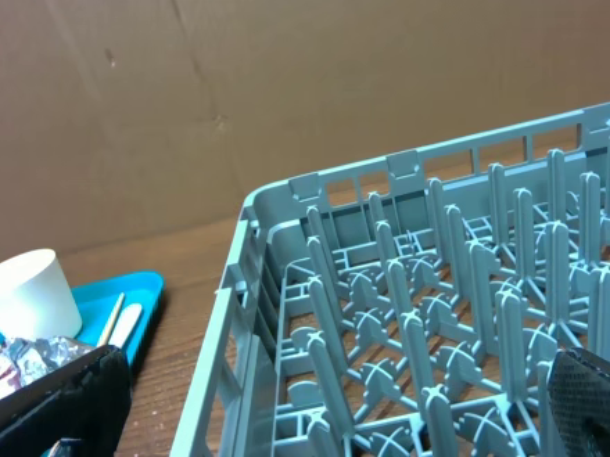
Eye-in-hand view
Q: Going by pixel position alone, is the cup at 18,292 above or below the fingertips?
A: Above.
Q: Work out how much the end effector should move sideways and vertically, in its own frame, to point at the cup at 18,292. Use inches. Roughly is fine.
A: 11 in left, then 6 in down.
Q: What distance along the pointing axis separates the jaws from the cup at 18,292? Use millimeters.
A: About 247 mm.
